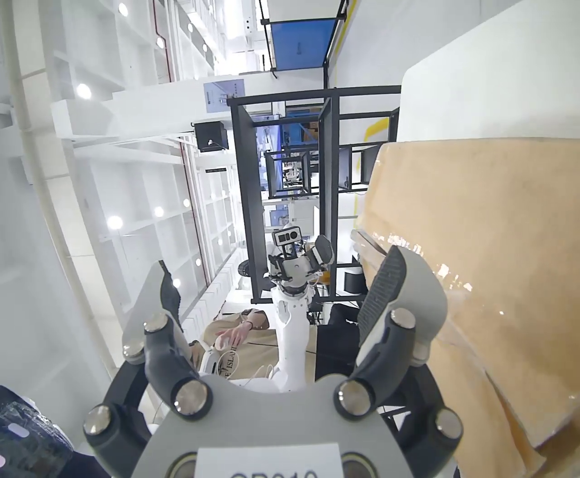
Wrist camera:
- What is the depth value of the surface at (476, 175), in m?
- Close to 0.14 m.
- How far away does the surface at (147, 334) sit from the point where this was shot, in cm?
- I'd estimate 7 cm.
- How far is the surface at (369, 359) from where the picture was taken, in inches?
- 3 in from the camera.
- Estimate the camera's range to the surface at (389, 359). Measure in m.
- Approximately 0.06 m.
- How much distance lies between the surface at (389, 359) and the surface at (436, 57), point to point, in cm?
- My estimate is 57 cm.
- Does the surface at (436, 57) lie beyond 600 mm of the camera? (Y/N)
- N
